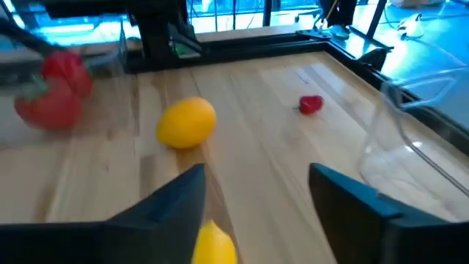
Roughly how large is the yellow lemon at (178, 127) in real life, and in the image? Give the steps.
True span ≈ 7.8 cm
Edges: (158, 138), (214, 110)
Span in pixels = sqrt((214 - 158)^2 + (138 - 110)^2) = 63 px
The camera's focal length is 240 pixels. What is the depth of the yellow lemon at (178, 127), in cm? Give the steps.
Distance = focal length * true span / span in pixels = 240 * 7.8 / 63 = 29.7 cm
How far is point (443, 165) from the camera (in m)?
0.296
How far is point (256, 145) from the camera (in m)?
0.318
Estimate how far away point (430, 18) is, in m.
3.391
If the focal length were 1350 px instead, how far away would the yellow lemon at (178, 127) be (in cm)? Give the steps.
Distance = focal length * true span / span in pixels = 1350 * 7.8 / 63 = 167.1 cm
